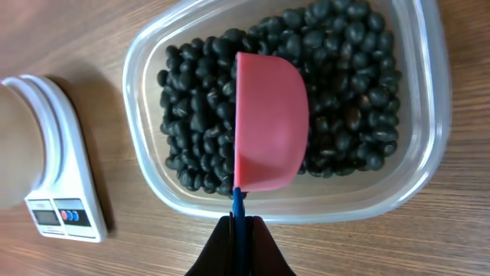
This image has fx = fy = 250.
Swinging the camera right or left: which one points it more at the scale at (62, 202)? Left
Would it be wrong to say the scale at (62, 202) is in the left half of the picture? No
